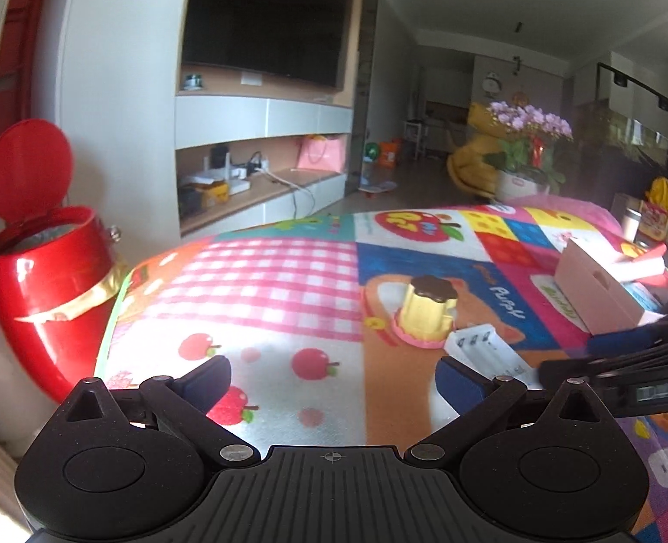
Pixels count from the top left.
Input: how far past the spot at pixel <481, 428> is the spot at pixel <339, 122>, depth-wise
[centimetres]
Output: 208.7 cm
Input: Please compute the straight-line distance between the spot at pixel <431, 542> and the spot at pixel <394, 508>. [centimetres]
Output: 1.0 cm
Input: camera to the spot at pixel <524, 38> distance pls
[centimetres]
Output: 344.1 cm
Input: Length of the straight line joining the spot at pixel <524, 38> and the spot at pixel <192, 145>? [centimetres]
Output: 532.7 cm
